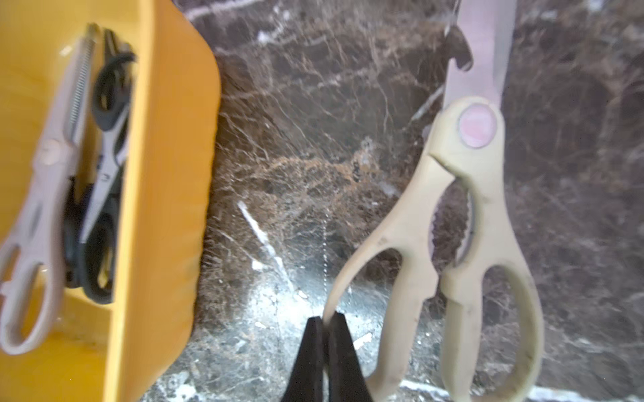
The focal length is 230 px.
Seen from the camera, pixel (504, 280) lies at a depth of 127 millimeters.
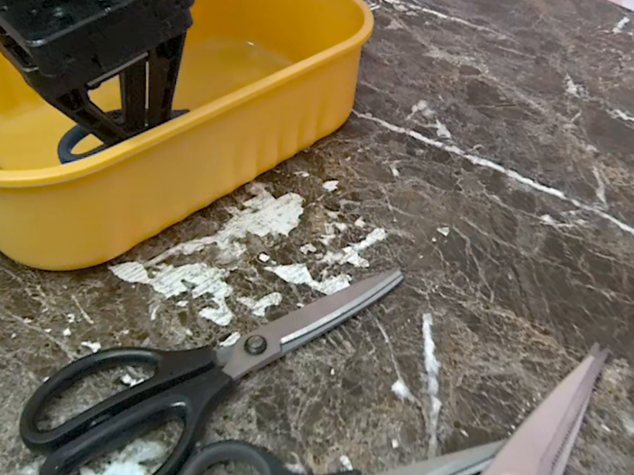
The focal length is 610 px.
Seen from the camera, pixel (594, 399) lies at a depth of 255 millimeters.
